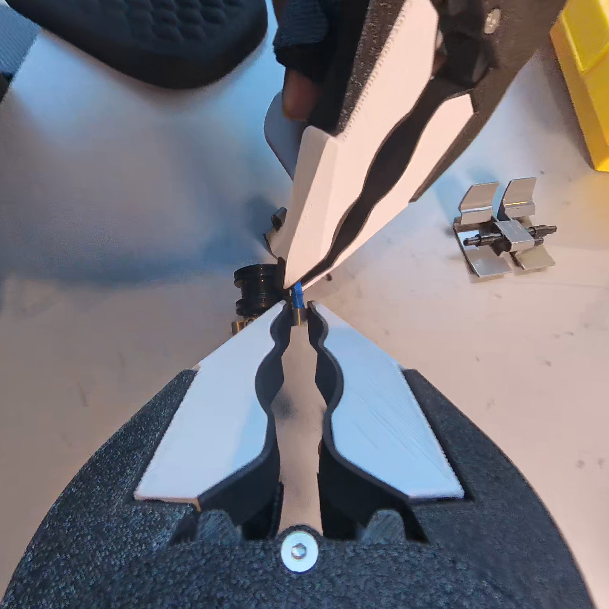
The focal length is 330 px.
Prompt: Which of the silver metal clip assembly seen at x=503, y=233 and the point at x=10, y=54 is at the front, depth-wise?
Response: silver metal clip assembly seen at x=503, y=233

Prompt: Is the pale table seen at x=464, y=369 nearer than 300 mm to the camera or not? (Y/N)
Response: Y

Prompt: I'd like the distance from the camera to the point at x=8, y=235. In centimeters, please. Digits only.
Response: 18.5

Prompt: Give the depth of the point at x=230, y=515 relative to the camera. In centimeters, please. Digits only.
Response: 6.5

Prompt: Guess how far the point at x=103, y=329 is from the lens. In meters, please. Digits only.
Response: 0.170

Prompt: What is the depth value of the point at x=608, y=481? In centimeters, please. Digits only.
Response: 16.5

